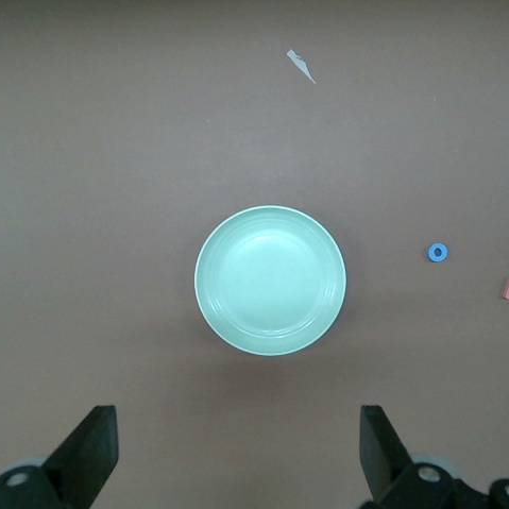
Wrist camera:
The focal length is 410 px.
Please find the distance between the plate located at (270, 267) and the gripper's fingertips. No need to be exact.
Approx. 40 centimetres.
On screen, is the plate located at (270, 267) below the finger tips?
No.
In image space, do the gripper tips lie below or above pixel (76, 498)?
Above.
